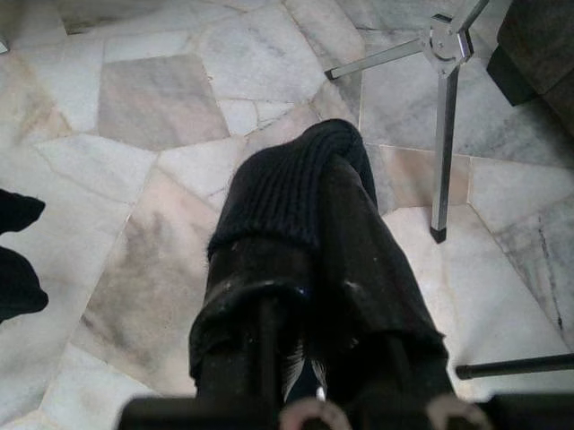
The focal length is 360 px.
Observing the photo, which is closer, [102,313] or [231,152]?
[102,313]

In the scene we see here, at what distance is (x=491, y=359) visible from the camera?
0.63m

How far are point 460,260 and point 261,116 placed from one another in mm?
497

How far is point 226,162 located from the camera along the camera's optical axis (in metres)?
0.75

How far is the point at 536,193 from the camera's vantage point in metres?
0.75

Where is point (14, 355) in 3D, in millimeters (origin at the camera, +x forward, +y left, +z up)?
(604, 456, -243)

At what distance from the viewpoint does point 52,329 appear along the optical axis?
24.45 inches

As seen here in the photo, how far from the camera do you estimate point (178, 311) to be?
0.64 meters

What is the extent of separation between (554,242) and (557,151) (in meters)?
0.21

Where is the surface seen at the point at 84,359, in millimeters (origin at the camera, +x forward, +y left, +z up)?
(606, 341, -252)

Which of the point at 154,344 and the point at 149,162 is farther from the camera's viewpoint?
the point at 149,162

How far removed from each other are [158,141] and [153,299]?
12.87 inches

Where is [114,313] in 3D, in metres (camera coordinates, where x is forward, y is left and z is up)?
(0.636, 0.305, -0.182)

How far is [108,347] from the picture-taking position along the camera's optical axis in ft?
2.02

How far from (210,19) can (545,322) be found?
3.137 ft

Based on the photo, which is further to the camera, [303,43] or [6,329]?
[303,43]

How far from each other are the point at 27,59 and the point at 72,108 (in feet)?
0.59

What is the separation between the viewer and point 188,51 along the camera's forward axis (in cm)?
83.7

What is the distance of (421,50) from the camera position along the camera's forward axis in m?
0.53

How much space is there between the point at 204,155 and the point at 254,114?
5.57 inches

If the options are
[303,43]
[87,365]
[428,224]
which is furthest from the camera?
[303,43]

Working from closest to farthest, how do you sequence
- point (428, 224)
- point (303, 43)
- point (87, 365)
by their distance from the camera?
point (87, 365), point (428, 224), point (303, 43)

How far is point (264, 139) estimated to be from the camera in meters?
0.77
